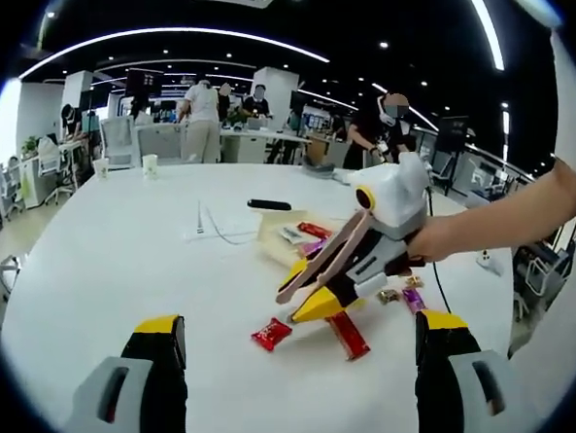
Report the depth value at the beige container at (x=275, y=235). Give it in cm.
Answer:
Approximately 42.3 centimeters.
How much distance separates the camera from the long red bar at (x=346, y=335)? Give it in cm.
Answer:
Approximately 22.5 centimeters.
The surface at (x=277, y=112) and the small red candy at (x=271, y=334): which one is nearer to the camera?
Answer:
The small red candy at (x=271, y=334) is the nearer one.
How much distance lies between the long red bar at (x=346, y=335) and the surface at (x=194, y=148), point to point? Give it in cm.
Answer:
The distance is about 232.2 centimeters.
